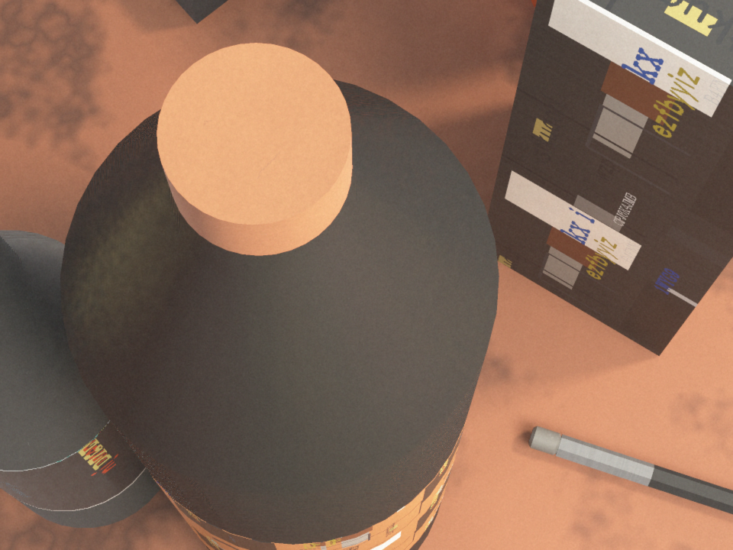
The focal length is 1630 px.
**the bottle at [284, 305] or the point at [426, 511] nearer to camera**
the bottle at [284, 305]

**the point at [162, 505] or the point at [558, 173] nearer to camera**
the point at [558, 173]

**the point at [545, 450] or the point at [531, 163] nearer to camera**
the point at [531, 163]

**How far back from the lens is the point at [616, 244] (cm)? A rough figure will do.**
approx. 49 cm

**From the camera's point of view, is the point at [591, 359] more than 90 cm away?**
no

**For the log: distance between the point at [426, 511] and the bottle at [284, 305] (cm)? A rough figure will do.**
approx. 18 cm

